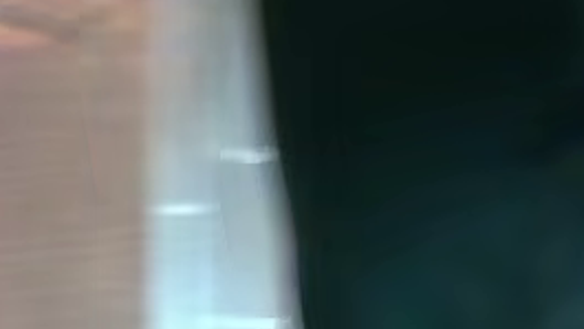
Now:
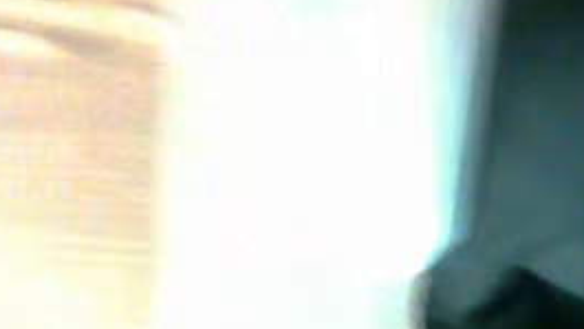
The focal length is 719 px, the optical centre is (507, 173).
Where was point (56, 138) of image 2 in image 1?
out of view
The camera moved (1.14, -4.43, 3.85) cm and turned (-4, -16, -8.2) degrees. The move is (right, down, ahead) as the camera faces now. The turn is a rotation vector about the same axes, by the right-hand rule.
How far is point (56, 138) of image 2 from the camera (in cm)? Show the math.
Same point in image 1: out of view, so can't triangulate
Depth ≈ 26.0 cm
